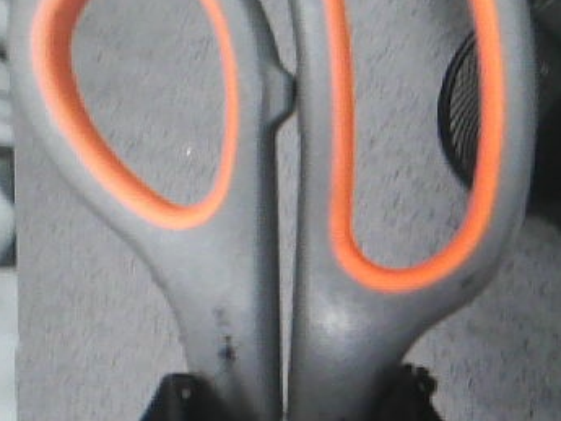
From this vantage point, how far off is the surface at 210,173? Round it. 53 cm
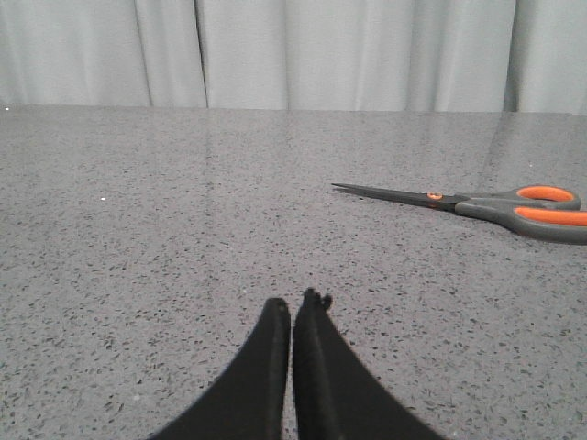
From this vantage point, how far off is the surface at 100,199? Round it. 35 cm
